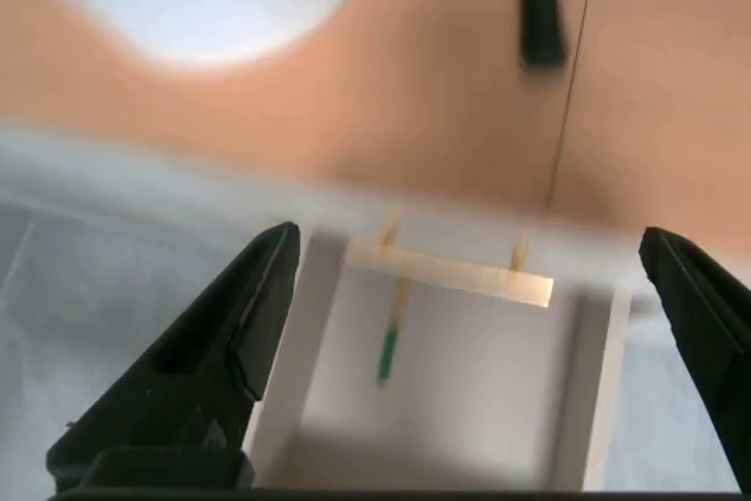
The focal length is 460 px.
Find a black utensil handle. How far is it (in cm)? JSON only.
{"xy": [543, 46], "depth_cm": 17.9}
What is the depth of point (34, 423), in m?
0.933
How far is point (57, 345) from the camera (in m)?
0.947
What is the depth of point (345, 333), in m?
0.556
